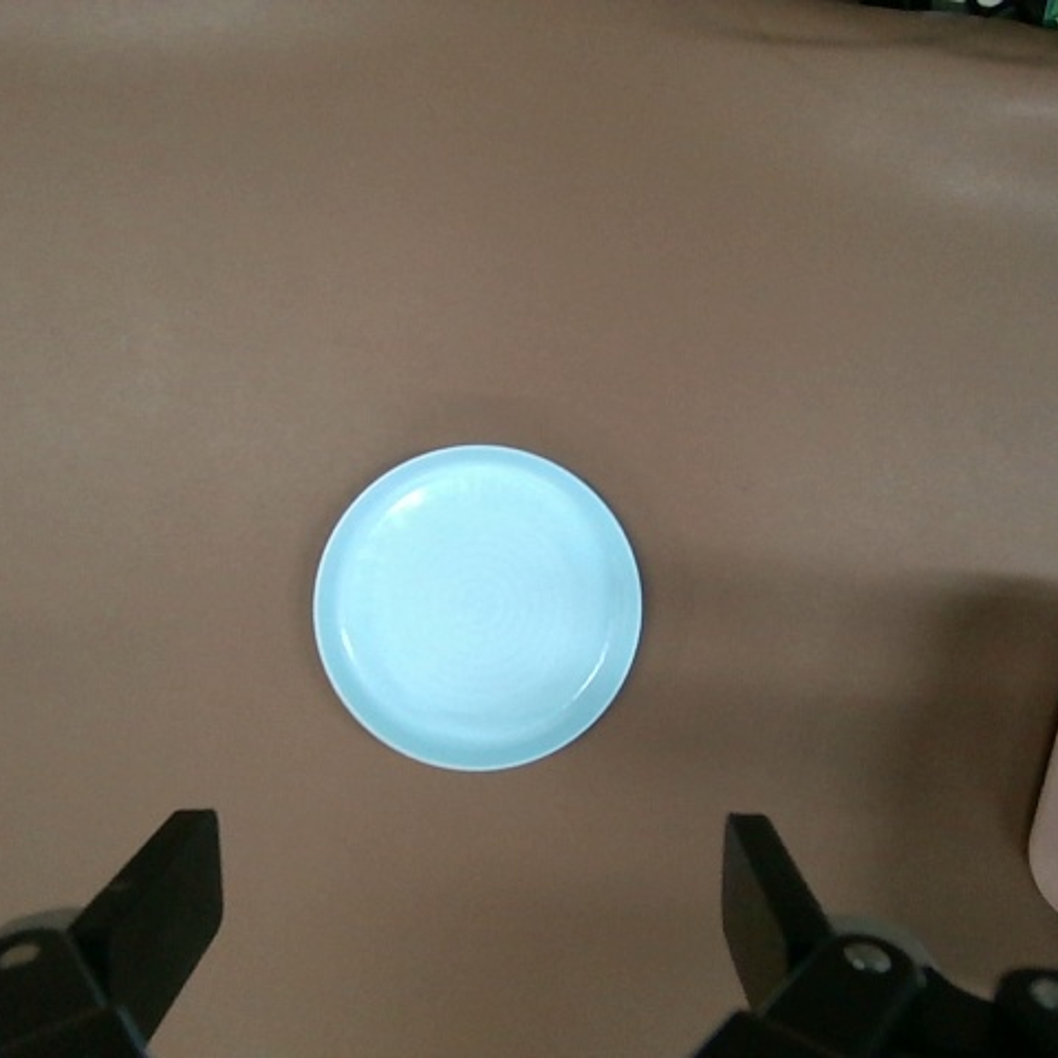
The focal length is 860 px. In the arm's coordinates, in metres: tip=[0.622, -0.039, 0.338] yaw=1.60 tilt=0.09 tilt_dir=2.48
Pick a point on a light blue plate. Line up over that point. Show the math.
Light blue plate: pixel (477, 605)
Where the gripper would land: (474, 637)
Offset right in the picture ≈ 0.003 m
Offset up in the picture ≈ 0.019 m
Picture right, in the arm's axes = (cos(yaw), sin(yaw)) = (cos(1.60), sin(1.60)) = (-0.029, 1.000)
Picture up, in the arm's axes = (-sin(yaw), cos(yaw)) = (-1.000, -0.029)
Move = offset right * picture right + offset up * picture up = 0.003 * (-0.029, 1.000) + 0.019 * (-1.000, -0.029) = (-0.019, 0.002) m
New position = tip + move = (0.622, -0.039) + (-0.019, 0.002) = (0.603, -0.037) m
Distance to move = sqrt((-0.019)^2 + 0.002^2) = 0.019 m
Lined up before moving (within 0.02 m)? 0.019 < 0.02, so yes
